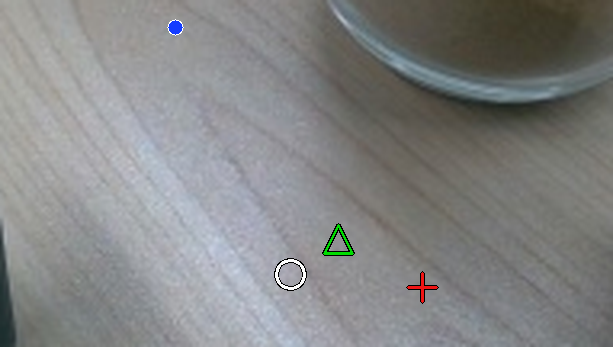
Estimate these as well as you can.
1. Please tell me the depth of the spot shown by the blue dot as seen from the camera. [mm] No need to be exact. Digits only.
118
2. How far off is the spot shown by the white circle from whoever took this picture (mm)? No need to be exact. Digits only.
99
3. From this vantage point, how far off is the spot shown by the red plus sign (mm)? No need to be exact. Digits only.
98
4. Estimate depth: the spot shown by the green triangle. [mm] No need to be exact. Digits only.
102
